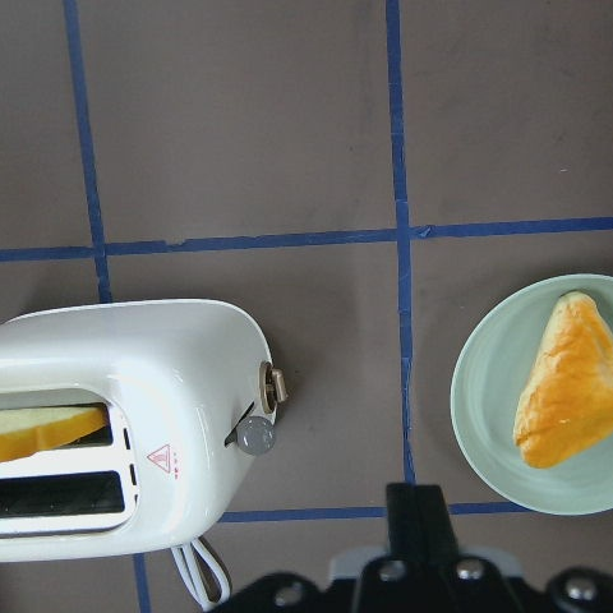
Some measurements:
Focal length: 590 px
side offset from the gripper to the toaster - left 0.12 m
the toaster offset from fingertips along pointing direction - 0.18 m
